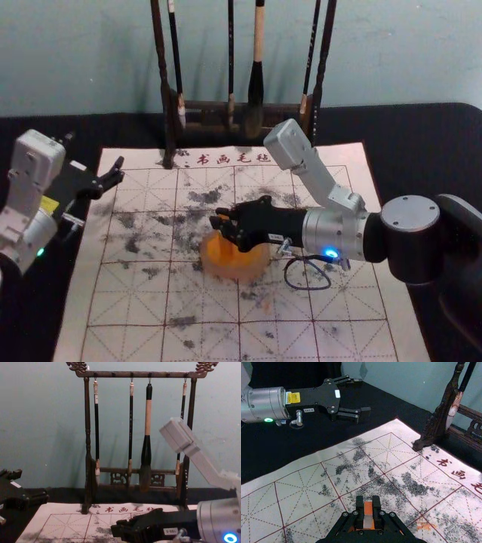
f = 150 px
Going straight from the block located at (368, 516) to the spot at pixel (436, 379) covers 40.6 cm.
Looking through the camera, the spot at pixel (433, 485) is about 26.9 cm away.
Looking through the camera, the block located at (368, 516) is about 15.1 cm away.
From the lens, the spot at pixel (420, 429) is about 39.0 cm away.
Going straight from the spot at pixel (419, 442) to the spot at pixel (445, 404) covers 8.9 cm.
Measured from the camera, the spot at pixel (419, 442) sits behind the spot at pixel (277, 522) by 8.1 cm.
Of the two, the spot at pixel (436, 379) and the spot at pixel (445, 404), the one nearest the camera is the spot at pixel (445, 404).
Going straight from the spot at pixel (420, 429) to the spot at pixel (433, 485) covers 17.3 cm.
